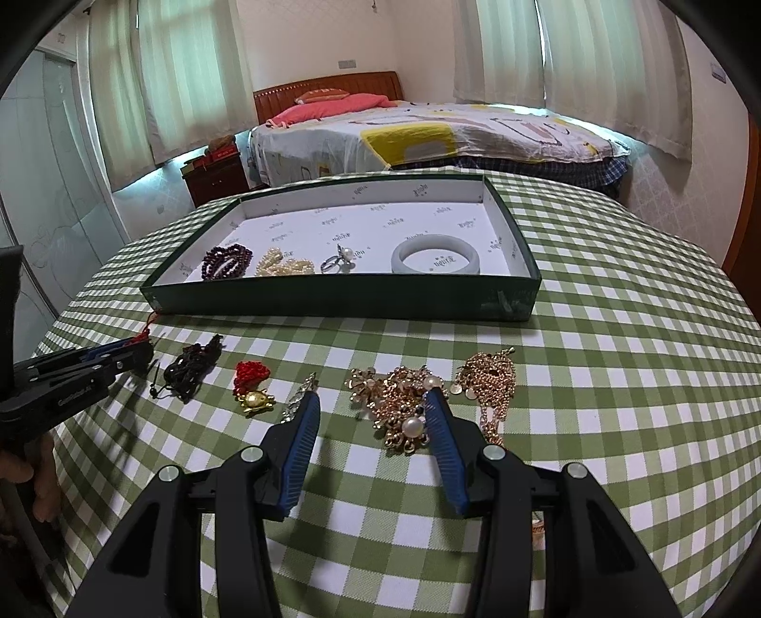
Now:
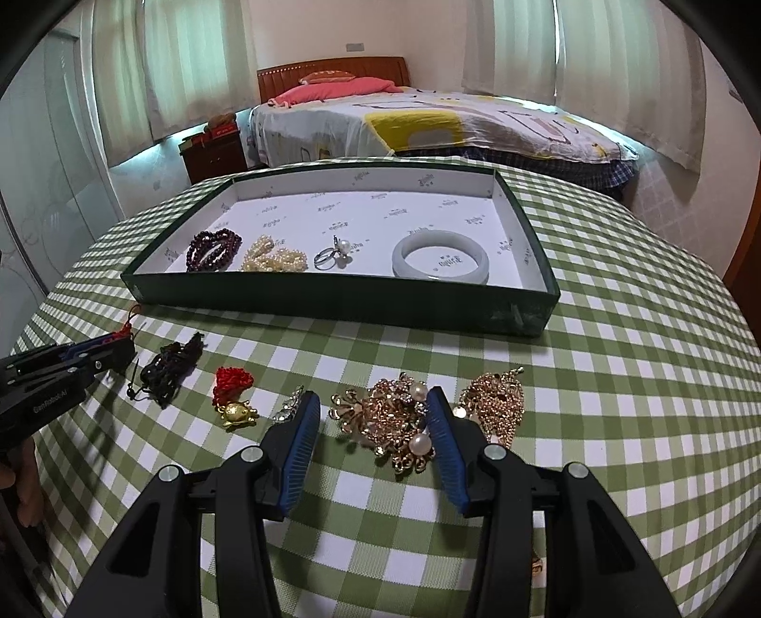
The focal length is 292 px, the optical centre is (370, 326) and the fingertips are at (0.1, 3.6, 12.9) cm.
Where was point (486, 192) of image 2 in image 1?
[477, 198]
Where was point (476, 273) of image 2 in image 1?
[467, 269]
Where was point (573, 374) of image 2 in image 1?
[563, 352]
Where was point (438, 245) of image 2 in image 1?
[433, 247]
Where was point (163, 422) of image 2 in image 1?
[186, 415]
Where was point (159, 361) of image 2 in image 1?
[181, 360]
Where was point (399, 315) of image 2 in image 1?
[399, 309]
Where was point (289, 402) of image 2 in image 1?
[300, 392]
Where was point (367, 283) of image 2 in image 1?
[369, 280]
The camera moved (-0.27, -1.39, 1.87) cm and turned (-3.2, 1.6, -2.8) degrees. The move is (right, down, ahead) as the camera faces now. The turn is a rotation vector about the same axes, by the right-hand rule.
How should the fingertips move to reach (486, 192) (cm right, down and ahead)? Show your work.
In image 1: (477, 198)
Lens distortion: too large to triangulate
Depth by eye ≈ 27.6 cm
Right of the camera ≈ 12.6 cm
Down from the camera ≈ -14.6 cm
From the fingertips = (right, down, depth) - fingertips = (12.6, -14.6, 27.6) - (0.1, 3.6, 12.9) = (12.5, -18.2, 14.7) cm
If I closed now, would that point be between the fingertips? no
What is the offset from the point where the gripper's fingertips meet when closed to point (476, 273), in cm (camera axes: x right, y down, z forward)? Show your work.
In image 1: (467, 269)
Lens distortion: small
Corrected for the turn = (467, 269) rotated by (3.2, -1.6, 2.8) degrees = (462, 257)
Disparity in y = 257 - 273 = -16 px
Pixels from centre = 257 - 326 = -69 px
Depth = (focal length · move down - pixels from centre · move ahead) / disparity = (292 · (-1.39) - (-69) · 1.87) / (-16) = (-405.88 - (-129.03)) / (-16) = -276.85 / (-16) = 17.3 cm
Right of the camera ≈ 6.6 cm
Down from the camera ≈ -3.4 cm
From the fingertips = (right, down, depth) - fingertips = (6.6, -3.4, 17.3) - (0.1, 3.6, 12.9) = (6.5, -7.0, 4.4) cm
If I closed now, would that point be between the fingertips? no
